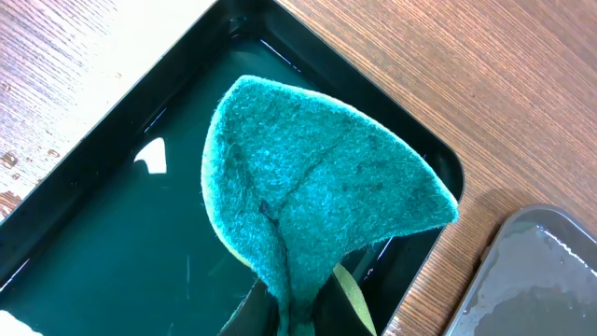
Guess how far pixel [148, 147] is from the lens.
A: 63 millimeters B: 36 millimeters C: 189 millimeters D: 109 millimeters
=> C: 189 millimeters
Work out which of pixel [368, 102] and pixel [364, 43] is closer to the camera.
A: pixel [368, 102] B: pixel [364, 43]
=> A: pixel [368, 102]
does pixel [82, 175] sit further than 83 millimeters away from the lens
A: Yes B: No
=> A: Yes
Let me know the depth of pixel [440, 60].
A: 247 millimeters B: 539 millimeters
=> A: 247 millimeters
How far are pixel [148, 147] and pixel [82, 175] from each other?
A: 25 millimeters B: 64 millimeters C: 15 millimeters D: 40 millimeters
=> D: 40 millimeters
I need to know: is pixel [158, 107] over 80 millimeters from the camera?
A: Yes B: No
=> A: Yes
I'm wondering how far pixel [146, 50] is from pixel [364, 43].
A: 98 millimeters B: 157 millimeters C: 61 millimeters
=> B: 157 millimeters
Report the depth value at pixel [146, 50].
A: 106 millimeters B: 200 millimeters
=> B: 200 millimeters
